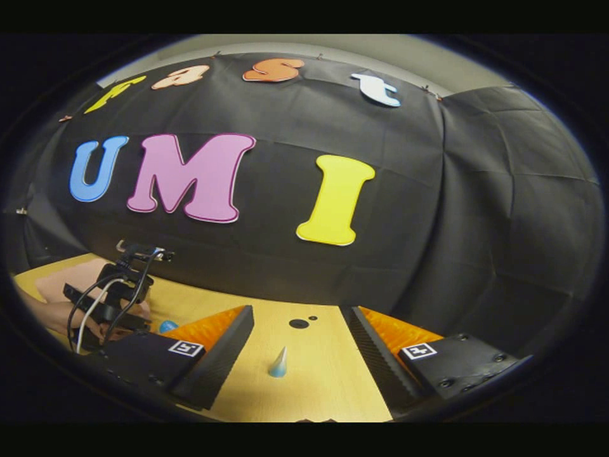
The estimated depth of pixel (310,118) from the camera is 0.43 meters.
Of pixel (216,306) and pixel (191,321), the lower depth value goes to pixel (191,321).
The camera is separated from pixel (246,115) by 0.40 meters.
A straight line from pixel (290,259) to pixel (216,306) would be 0.27 meters long.
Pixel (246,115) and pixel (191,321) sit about 0.62 meters from each other.
